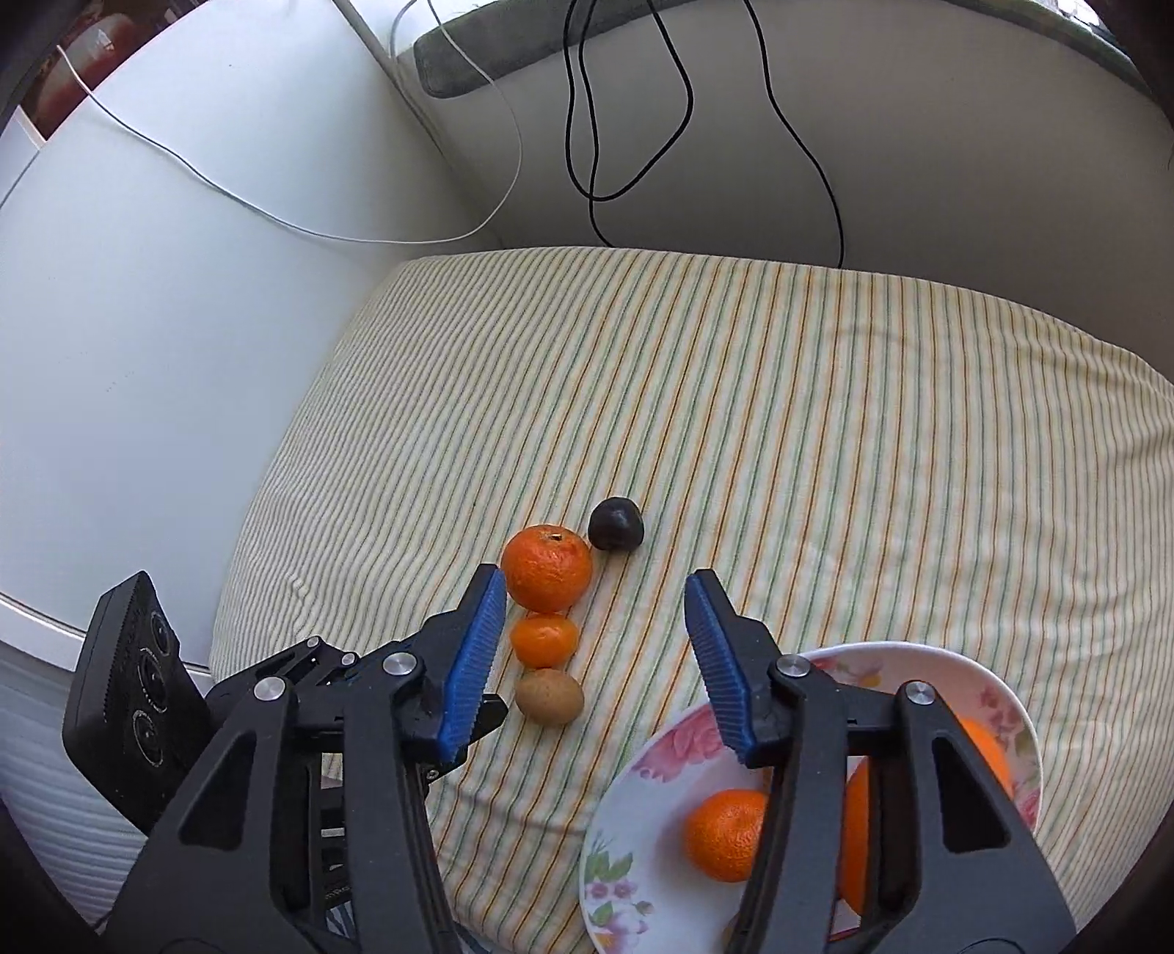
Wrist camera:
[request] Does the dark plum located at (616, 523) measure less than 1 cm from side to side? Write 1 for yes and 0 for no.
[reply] 0
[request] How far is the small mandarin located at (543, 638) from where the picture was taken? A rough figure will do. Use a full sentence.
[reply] The camera is separated from the small mandarin located at (543, 638) by 18 cm.
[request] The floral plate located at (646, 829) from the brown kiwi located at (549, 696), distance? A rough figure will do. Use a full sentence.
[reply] The estimated distance from the brown kiwi located at (549, 696) to the floral plate located at (646, 829) is 7 cm.
